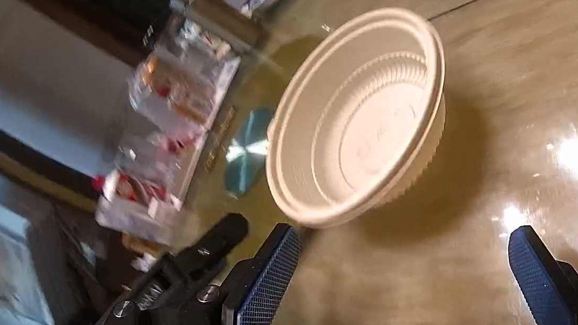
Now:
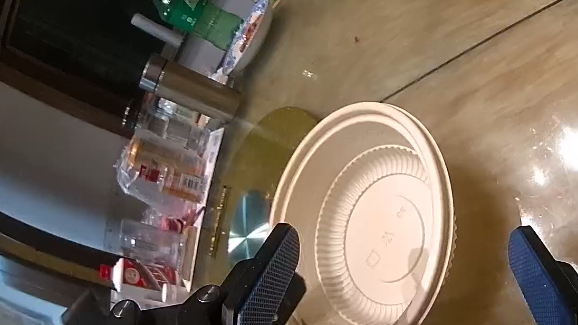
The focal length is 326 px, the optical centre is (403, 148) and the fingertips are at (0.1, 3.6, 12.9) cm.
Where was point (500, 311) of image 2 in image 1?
[471, 217]
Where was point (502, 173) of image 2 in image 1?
[491, 95]
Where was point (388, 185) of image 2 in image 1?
[390, 92]
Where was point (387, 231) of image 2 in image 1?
[382, 127]
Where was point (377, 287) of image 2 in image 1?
[360, 175]
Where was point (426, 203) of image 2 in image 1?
[420, 104]
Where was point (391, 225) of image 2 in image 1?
[386, 122]
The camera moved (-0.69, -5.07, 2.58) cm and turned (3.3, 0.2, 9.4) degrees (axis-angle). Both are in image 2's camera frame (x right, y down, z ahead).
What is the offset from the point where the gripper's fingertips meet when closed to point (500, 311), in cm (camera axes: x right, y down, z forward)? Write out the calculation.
Same point in image 1: (471, 217)
Lens distortion: too large to triangulate
Depth by eye ≈ 17.3 cm
Right of the camera ≈ 5.8 cm
Down from the camera ≈ 9.8 cm
From the fingertips = (right, down, depth) - fingertips = (5.8, 9.8, 17.3) - (0.1, 3.6, 12.9) = (5.7, 6.2, 4.4) cm
Between the fingers? no
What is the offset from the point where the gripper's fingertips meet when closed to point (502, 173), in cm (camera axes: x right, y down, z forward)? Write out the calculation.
Same point in image 1: (491, 95)
Lens distortion: small
Corrected for the turn = (491, 95) rotated by (-3.3, -0.2, -9.4) degrees = (481, 101)
Shift in y = 101 - 173 = -72 px
Pixels from centre = 101 - 148 = -47 px
Depth = (focal length × move down - pixels from centre × move ahead) / shift = (326 × (-5.07) - (-47) × 2.58) / (-72) = (-1652.82 - (-121.26)) / (-72) = -1531.56 / (-72) = 21.3 cm
Right of the camera ≈ 6.7 cm
Down from the camera ≈ 1.7 cm
From the fingertips = (right, down, depth) - fingertips = (6.7, 1.7, 21.3) - (0.1, 3.6, 12.9) = (6.6, -1.9, 8.4) cm
Between the fingers? no
